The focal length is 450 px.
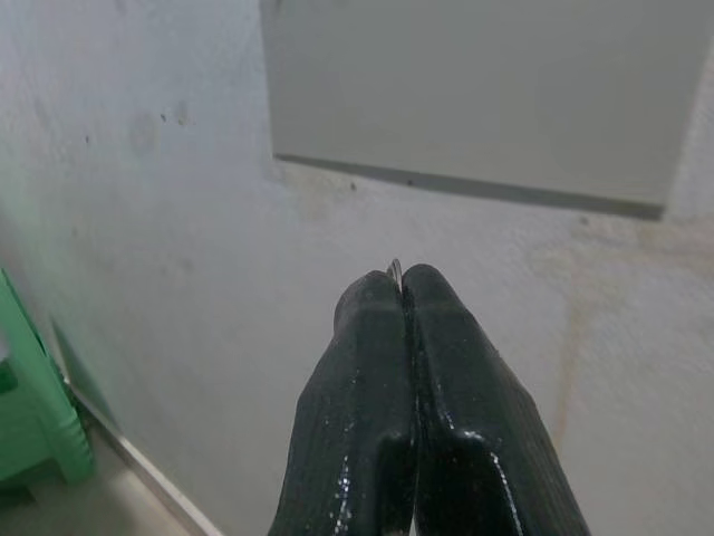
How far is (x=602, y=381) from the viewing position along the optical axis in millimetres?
261

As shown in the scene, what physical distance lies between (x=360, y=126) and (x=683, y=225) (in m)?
0.197

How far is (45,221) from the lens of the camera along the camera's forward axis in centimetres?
88.9

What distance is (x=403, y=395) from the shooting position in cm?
6.1

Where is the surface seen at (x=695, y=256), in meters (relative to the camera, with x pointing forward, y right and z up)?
(0.212, 0.160, 0.003)

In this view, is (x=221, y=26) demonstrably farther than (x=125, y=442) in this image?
No

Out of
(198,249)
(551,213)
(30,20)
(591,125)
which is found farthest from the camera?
(30,20)

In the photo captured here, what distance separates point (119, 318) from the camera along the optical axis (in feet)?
2.626

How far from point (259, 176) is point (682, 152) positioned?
31.3cm

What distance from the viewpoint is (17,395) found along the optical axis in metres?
0.916

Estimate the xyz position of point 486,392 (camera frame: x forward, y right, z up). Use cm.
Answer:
(6.2, 1.8, -1.8)

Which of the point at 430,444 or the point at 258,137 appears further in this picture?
the point at 258,137

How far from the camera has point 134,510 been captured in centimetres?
98.1

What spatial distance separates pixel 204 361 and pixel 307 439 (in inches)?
24.00

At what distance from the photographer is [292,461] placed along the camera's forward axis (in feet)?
0.188

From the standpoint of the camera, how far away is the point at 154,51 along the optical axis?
17.71 inches

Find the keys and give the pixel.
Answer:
[395, 268]

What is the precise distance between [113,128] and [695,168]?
60.6 centimetres
